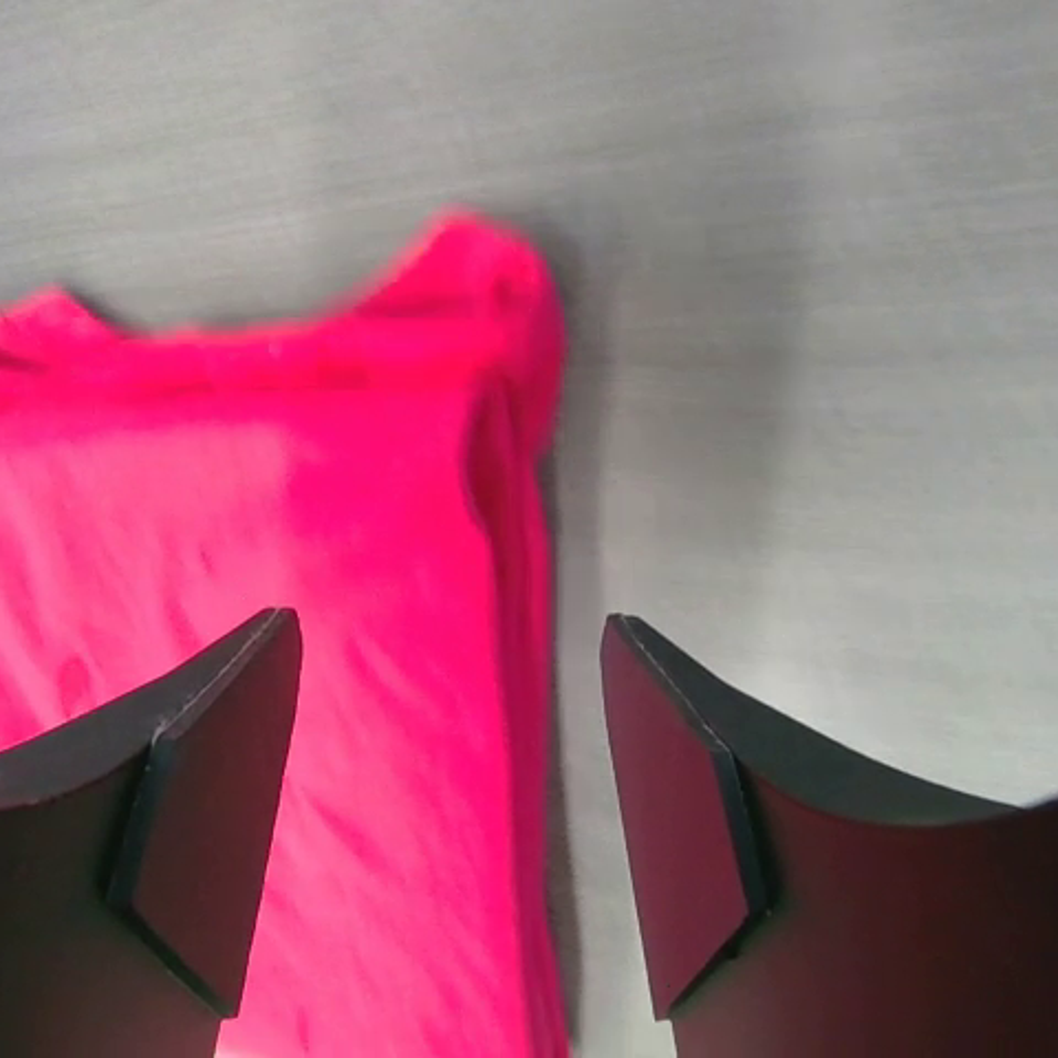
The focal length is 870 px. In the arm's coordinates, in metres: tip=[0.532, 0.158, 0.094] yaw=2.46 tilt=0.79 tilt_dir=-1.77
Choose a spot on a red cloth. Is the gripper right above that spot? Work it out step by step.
Red cloth: pixel (109, 494)
Going straight down, the gripper lands at: (572, 552)
Error right in the image ≈ -0.123 m
Error up in the image ≈ 0.009 m
Image right, in the arm's axes = (cos(yaw), sin(yaw)) = (cos(2.46), sin(2.46)) = (-0.777, 0.630)
Image up, in the arm's axes = (-sin(yaw), cos(yaw)) = (-0.630, -0.777)
Move = error right × image right + error up × image up = -0.123 × (-0.777, 0.630) + 0.009 × (-0.630, -0.777) = (0.090, -0.084) m
Target = tip + move = (0.532, 0.158) + (0.090, -0.084) = (0.622, 0.074) m
Length of the move = √(0.090² + (-0.084)²) = 0.123 m
Lined up (within 0.02 m)? 0.123 ≥ 0.02, so no
